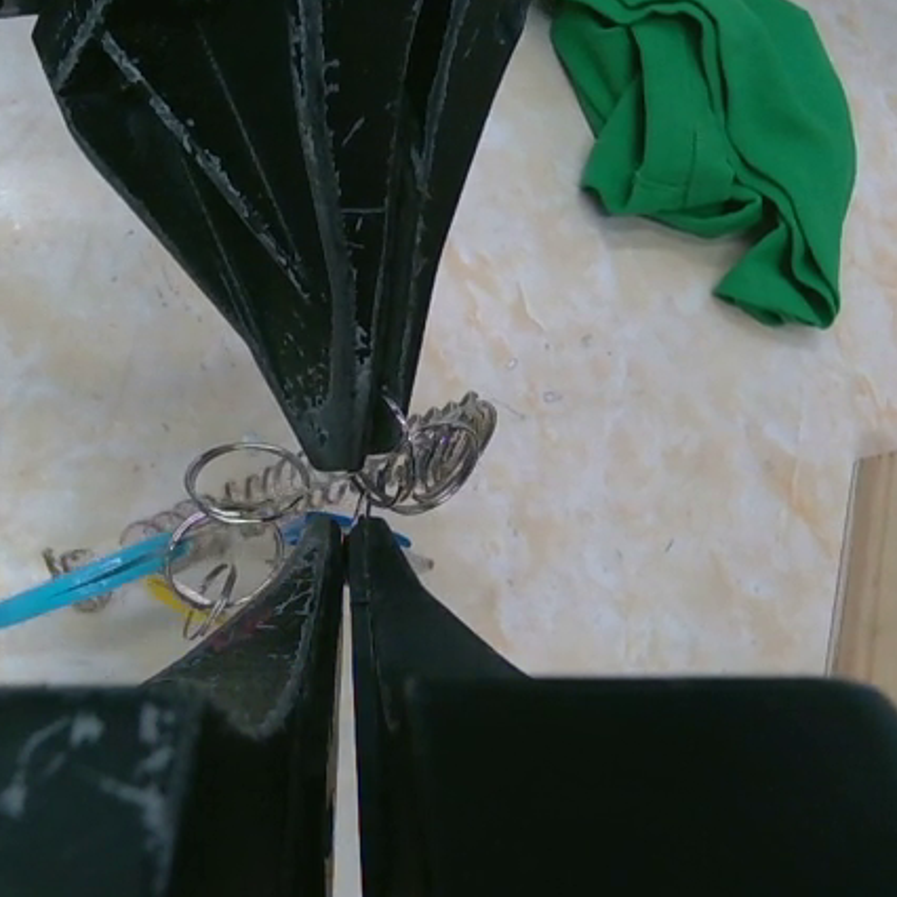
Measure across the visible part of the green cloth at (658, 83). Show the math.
Real span ≈ 19.0 cm
Endpoints: (556, 15), (845, 210)
Span in the image = √((845 − 556)² + (210 − 15)²) = 349 px
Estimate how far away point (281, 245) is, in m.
0.126
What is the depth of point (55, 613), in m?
0.286
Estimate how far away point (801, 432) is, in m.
0.443
